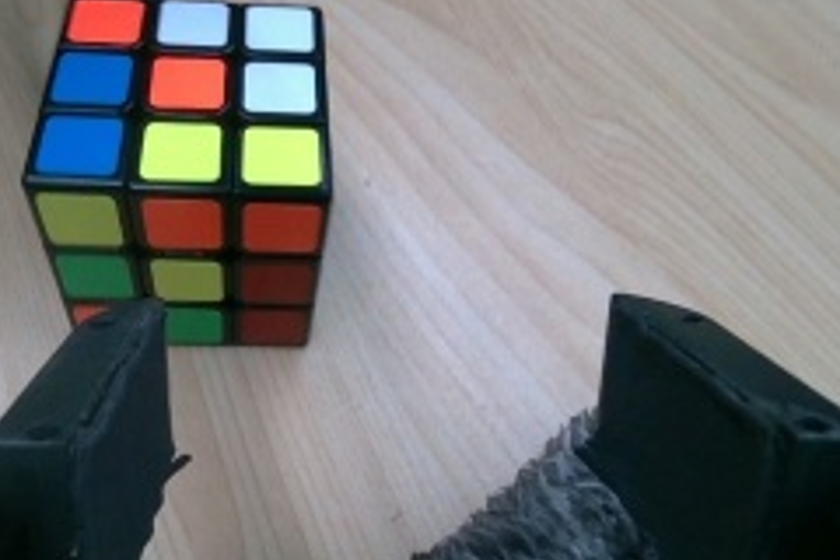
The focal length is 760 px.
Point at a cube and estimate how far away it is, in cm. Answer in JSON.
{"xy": [183, 173], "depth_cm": 14.0}
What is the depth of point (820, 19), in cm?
28.0
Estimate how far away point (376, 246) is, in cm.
20.5
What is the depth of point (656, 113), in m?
0.243
